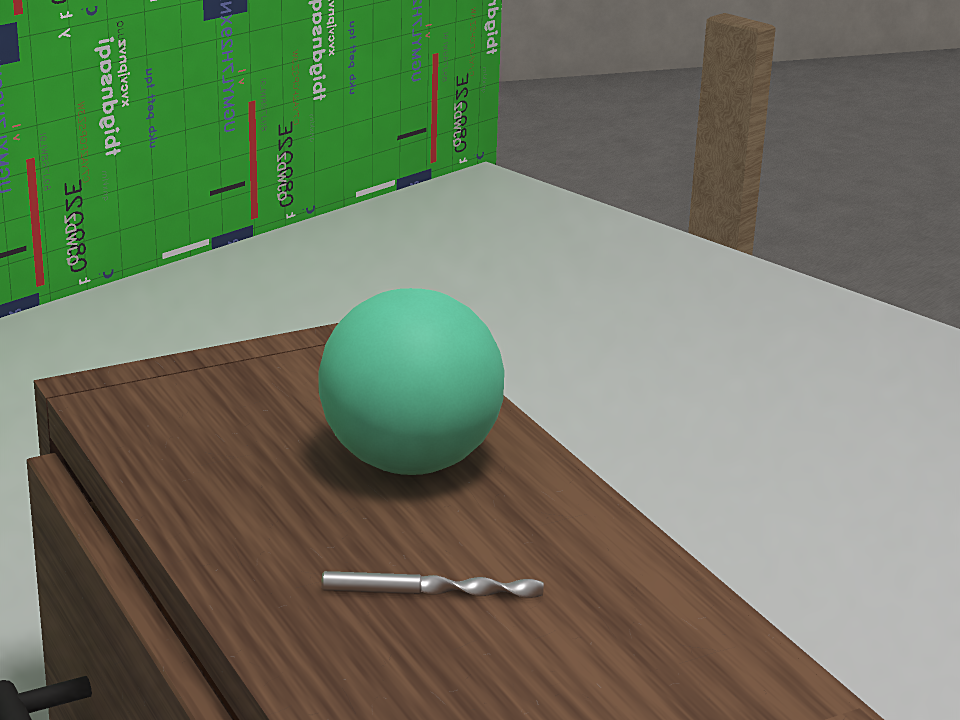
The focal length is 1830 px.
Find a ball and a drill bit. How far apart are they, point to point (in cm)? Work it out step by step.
Ball: at (411, 381), depth ~ 62.3 cm
Drill bit: at (425, 584), depth ~ 59.0 cm
Difference across the image ~ 6.5 cm
Depth difference = 62.3 - 59.0 = 3.3 cm
Straight-line distance = sqrt(difference across the image**2 + depth difference**2) = sqrt(6.5**2 + 3.3**2) = 7.3 cm
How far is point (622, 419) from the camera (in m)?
1.07
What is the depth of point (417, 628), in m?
0.57
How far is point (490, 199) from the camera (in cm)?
138.3
